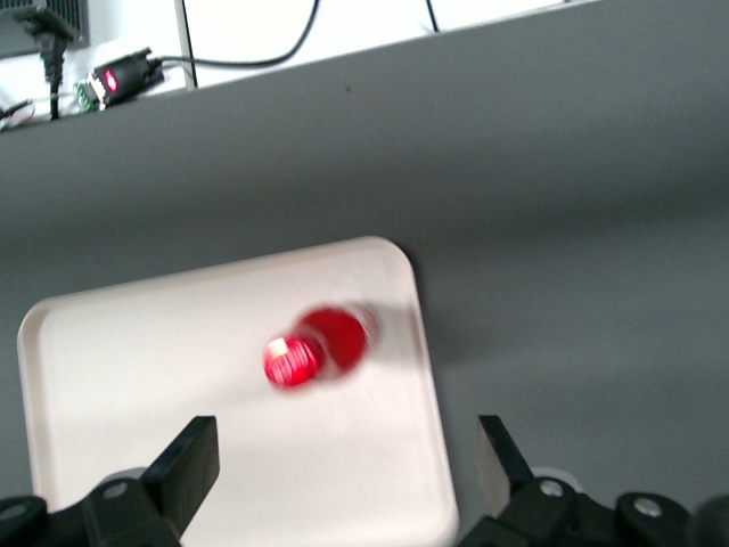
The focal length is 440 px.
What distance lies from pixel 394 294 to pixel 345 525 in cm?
20.6

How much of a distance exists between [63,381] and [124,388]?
64 mm

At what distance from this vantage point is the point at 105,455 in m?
0.41

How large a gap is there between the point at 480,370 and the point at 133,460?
32.7 cm

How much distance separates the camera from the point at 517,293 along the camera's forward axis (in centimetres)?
37.7

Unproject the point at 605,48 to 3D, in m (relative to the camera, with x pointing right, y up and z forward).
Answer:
(0.207, 0.199, 0.382)

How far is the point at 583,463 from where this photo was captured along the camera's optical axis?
0.36 meters

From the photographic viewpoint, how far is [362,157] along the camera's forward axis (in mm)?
398

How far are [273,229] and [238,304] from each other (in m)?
0.08

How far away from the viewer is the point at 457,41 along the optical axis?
39.5 centimetres

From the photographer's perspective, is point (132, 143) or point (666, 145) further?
point (132, 143)

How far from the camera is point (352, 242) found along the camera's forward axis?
1.292 feet

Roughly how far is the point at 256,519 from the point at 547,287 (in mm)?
326

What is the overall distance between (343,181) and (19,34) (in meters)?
0.36

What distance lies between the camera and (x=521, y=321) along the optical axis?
376 millimetres

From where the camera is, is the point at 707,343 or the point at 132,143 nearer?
the point at 707,343

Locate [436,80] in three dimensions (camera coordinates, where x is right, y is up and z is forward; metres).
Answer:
(0.061, 0.175, 0.395)

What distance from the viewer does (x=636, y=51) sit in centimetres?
37.9

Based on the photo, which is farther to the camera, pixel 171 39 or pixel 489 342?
pixel 171 39

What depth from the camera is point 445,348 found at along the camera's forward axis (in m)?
0.38

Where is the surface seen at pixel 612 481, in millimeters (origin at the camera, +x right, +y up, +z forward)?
(201, -172, 361)
